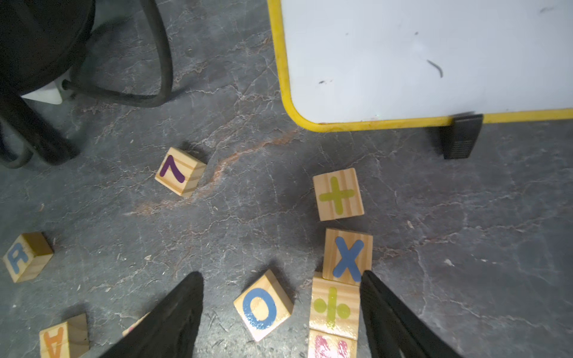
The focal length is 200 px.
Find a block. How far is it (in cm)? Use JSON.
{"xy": [263, 305], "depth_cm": 13.7}
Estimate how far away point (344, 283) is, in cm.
12.9
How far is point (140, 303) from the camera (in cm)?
17.1
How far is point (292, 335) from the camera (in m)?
0.14
